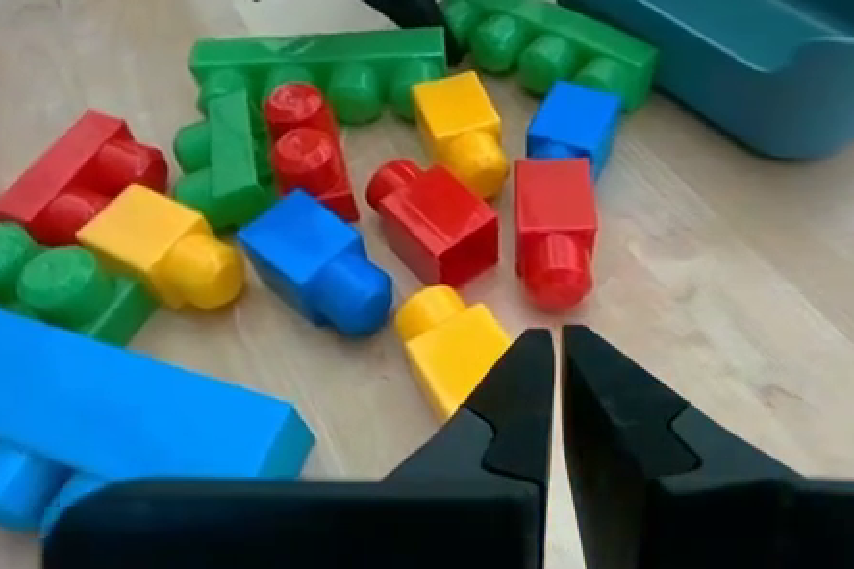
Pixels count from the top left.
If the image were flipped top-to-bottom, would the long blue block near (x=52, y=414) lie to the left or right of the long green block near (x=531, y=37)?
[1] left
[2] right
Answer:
[1] left
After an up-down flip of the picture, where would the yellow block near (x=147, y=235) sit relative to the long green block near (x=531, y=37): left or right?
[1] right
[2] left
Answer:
[2] left
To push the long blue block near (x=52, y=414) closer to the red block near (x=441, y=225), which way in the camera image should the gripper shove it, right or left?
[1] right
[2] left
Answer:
[1] right
